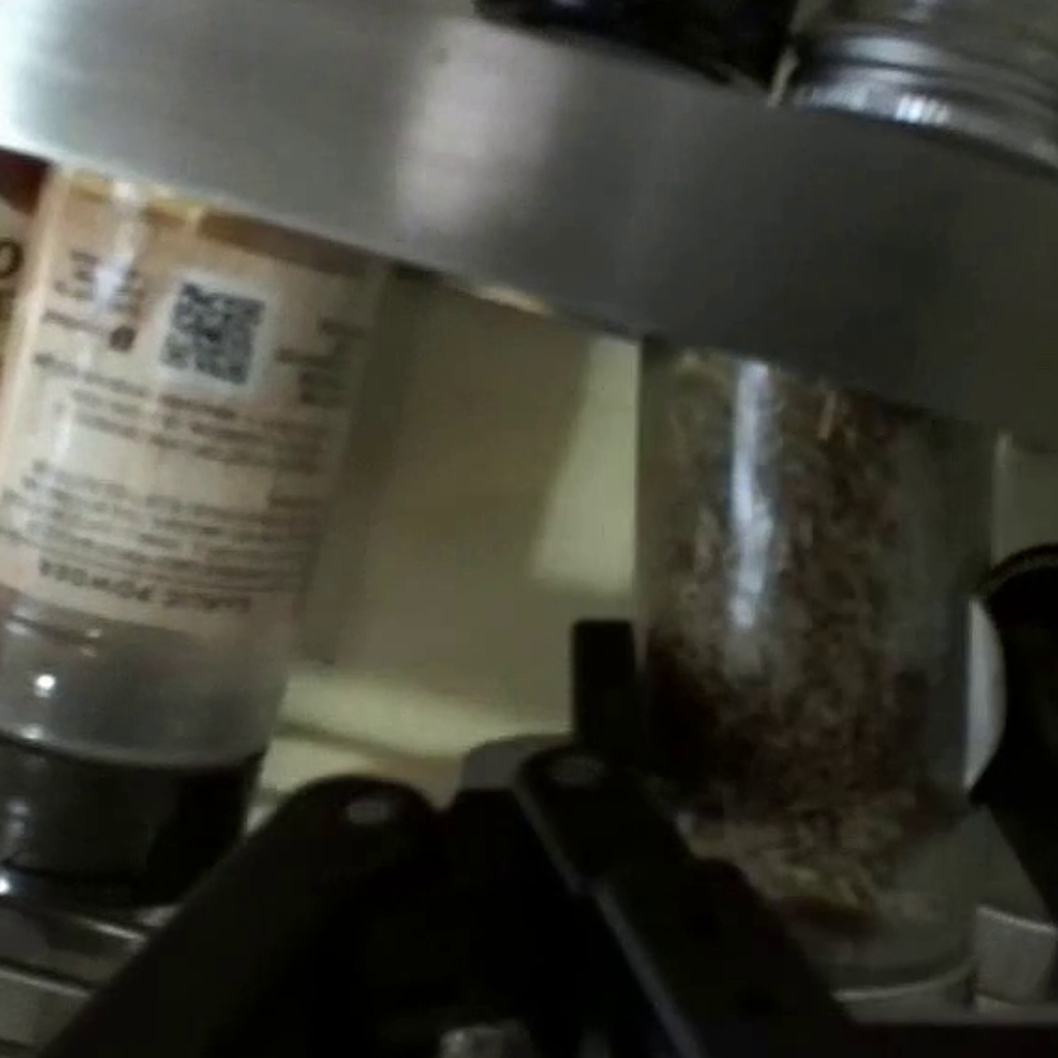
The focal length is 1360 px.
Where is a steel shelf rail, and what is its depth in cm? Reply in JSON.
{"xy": [469, 134], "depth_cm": 13.7}
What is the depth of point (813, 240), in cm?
13.9
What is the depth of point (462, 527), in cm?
23.0
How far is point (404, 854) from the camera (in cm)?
11.2
